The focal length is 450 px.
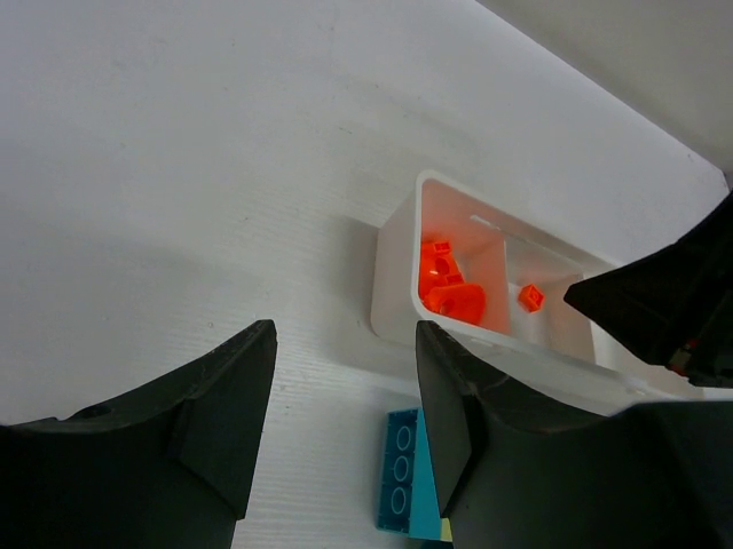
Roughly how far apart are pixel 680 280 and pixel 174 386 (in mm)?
247

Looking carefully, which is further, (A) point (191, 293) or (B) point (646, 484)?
(A) point (191, 293)

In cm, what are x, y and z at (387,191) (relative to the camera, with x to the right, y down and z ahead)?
(1.3, -6.6, 33.2)

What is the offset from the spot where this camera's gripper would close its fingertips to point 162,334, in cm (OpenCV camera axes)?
(-9.7, 1.0, 7.2)

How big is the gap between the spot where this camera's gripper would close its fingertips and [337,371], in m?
0.12

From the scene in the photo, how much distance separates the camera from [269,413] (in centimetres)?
23.4

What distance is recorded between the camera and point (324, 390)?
0.835 feet

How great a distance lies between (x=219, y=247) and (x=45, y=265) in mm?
81

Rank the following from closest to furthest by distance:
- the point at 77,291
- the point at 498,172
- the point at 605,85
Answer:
the point at 77,291
the point at 498,172
the point at 605,85

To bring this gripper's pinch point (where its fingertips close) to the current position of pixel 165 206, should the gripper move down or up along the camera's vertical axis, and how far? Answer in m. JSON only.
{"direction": "up", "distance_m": 0.057}

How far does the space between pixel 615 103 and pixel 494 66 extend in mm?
246

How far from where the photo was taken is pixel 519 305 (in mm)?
358

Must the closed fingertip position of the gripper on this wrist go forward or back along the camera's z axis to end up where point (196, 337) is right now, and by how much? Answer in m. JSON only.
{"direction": "forward", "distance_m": 0.079}

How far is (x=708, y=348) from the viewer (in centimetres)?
20.7

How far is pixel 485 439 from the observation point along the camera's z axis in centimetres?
7.1

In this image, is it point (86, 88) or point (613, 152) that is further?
point (613, 152)

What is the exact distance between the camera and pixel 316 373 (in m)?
0.26

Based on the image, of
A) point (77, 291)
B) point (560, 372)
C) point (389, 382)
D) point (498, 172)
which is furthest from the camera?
point (498, 172)

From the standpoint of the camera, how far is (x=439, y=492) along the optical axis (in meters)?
0.11

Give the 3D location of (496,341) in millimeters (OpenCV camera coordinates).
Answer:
(71, 34, 249)

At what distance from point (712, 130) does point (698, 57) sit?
16.4 cm

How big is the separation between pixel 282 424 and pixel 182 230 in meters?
0.12

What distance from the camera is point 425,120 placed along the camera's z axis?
38.4cm

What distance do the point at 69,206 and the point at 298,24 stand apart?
22.7 centimetres

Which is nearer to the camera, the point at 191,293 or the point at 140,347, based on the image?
the point at 140,347

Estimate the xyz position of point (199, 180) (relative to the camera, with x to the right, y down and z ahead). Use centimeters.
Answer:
(-9.9, -5.9, 26.0)

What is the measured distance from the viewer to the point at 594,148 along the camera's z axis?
20.86 inches
